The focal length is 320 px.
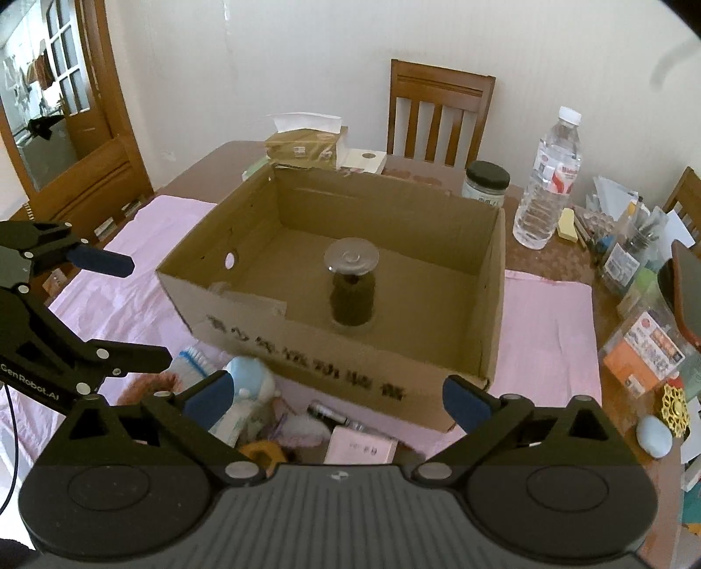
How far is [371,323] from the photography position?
0.35 m

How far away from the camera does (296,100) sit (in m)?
1.24

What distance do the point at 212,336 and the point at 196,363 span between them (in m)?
0.04

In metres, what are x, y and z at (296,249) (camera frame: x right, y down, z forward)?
(-0.057, -0.068, 0.433)

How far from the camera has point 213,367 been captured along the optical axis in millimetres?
280

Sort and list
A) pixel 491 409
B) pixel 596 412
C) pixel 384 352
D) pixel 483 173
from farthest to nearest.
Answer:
1. pixel 483 173
2. pixel 384 352
3. pixel 491 409
4. pixel 596 412

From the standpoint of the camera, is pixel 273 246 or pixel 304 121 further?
pixel 304 121

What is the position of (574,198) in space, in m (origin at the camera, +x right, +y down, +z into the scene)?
(0.975, -0.424, 1.044)

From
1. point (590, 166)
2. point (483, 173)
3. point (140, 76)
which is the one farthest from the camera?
point (140, 76)

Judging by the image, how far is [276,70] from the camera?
1.15 m

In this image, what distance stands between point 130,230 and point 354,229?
401 millimetres

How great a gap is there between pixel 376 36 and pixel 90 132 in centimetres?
198.4

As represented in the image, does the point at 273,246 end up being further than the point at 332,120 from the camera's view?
No

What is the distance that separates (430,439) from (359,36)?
51.87 inches

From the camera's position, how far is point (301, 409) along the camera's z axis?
290 millimetres

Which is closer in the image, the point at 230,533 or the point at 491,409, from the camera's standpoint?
the point at 230,533

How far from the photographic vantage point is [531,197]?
39.4 cm

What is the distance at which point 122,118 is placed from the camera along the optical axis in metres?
1.45

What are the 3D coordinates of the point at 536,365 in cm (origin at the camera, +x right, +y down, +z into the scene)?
(21.8, 7.2, 30.7)

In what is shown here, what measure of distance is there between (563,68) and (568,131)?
2.893 ft

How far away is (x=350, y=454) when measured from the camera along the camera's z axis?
0.19m

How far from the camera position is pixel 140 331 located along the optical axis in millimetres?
346

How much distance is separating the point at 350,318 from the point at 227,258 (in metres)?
0.18
